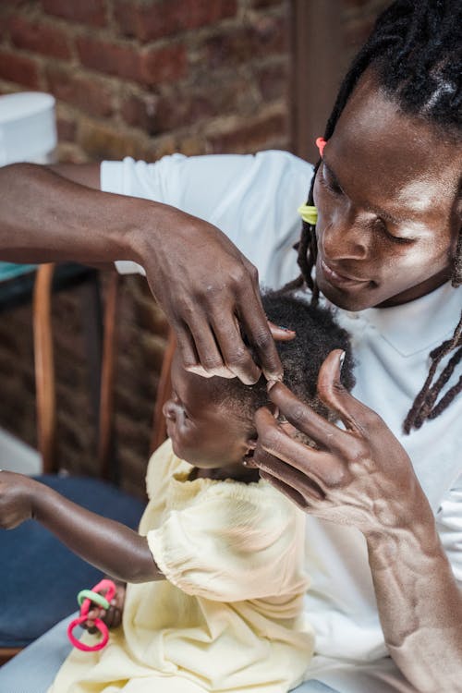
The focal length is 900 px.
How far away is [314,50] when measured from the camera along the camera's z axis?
1.88m

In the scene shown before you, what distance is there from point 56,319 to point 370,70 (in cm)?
141

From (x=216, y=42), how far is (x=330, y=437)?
45.6 inches

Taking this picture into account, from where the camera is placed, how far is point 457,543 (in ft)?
3.24

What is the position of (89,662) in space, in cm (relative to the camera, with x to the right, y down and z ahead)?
(-17, 39, 110)

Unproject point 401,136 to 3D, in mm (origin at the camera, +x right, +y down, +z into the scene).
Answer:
(163, -202, 859)

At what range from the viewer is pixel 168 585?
3.59 ft

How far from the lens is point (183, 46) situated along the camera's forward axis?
167cm

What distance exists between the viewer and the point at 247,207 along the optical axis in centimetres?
120

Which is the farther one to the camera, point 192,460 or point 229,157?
point 229,157

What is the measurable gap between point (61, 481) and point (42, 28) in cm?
93

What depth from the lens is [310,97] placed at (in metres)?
1.90

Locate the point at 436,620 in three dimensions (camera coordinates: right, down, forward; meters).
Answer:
(0.21, 0.28, 0.91)

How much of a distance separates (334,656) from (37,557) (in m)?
0.52

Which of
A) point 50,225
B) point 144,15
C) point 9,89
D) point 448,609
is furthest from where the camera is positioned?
point 9,89

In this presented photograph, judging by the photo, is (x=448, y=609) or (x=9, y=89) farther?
(x=9, y=89)

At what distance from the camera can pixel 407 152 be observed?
2.82 feet

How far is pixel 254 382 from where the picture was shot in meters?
0.88

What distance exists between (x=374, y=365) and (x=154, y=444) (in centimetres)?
57

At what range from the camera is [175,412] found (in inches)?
40.3

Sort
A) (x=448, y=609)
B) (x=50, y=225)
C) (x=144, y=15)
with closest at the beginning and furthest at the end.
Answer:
(x=448, y=609), (x=50, y=225), (x=144, y=15)

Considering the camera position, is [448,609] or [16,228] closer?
[448,609]

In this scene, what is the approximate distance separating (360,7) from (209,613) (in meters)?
1.45
